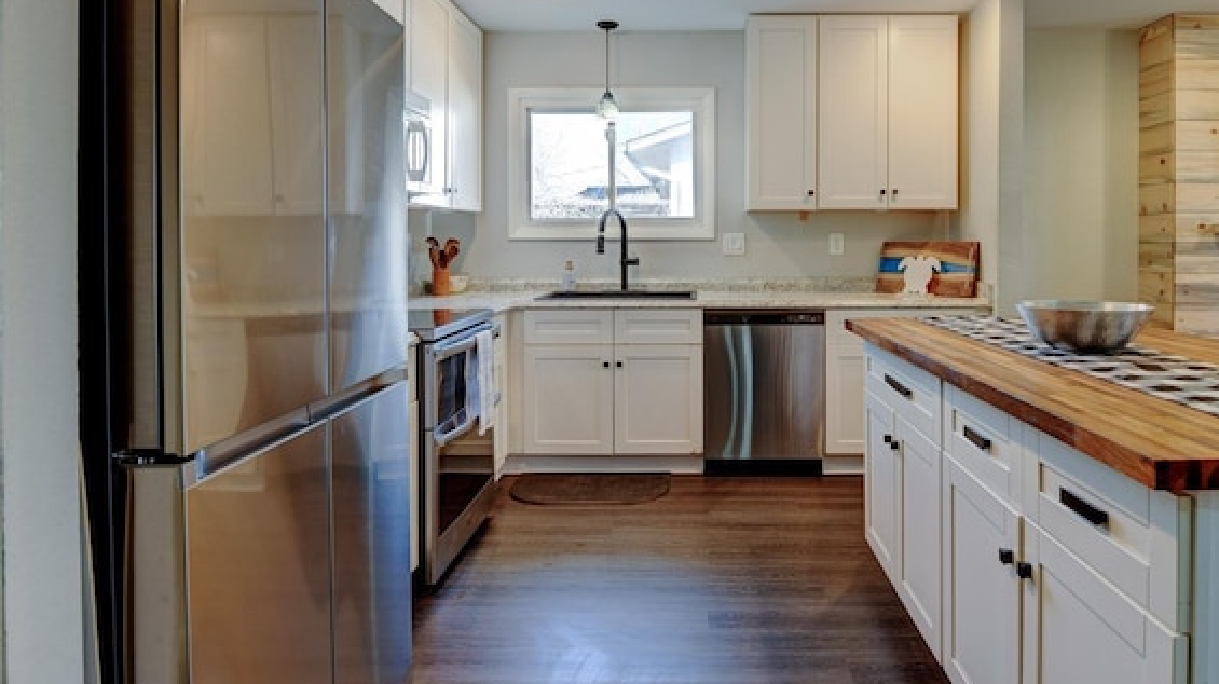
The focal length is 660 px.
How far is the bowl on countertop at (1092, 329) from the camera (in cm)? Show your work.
Endpoints: (1016, 308), (1152, 311)
True size: about 33.5 cm
Size in pixels = sqrt((1152 - 1016)^2 + (311 - 308)^2) = 136 px
Depth = focal length * true size / size in pixels = 660 * 33.5 / 136 = 162.6 cm
